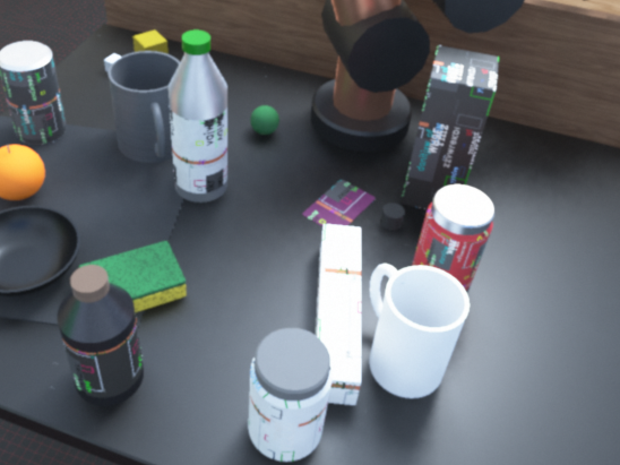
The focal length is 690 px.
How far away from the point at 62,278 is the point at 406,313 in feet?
1.213

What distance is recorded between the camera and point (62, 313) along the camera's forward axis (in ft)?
1.915

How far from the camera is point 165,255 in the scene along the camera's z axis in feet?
2.445

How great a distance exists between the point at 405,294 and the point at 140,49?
59.8 cm

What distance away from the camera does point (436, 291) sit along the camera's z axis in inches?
26.46

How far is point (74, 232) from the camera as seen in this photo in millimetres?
754

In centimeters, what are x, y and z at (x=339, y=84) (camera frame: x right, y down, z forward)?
(4.0, -19.9, 91.9)

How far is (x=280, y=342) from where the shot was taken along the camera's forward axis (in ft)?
1.893

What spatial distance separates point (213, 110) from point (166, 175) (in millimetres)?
156

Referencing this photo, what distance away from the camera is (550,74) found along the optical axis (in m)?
0.979

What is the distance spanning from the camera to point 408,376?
0.659 m

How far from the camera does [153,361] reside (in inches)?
27.04

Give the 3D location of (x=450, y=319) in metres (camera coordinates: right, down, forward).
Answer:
(0.134, 0.083, 0.672)

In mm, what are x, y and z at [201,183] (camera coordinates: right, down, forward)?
(-130, -58, 823)

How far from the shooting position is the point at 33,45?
0.839 metres
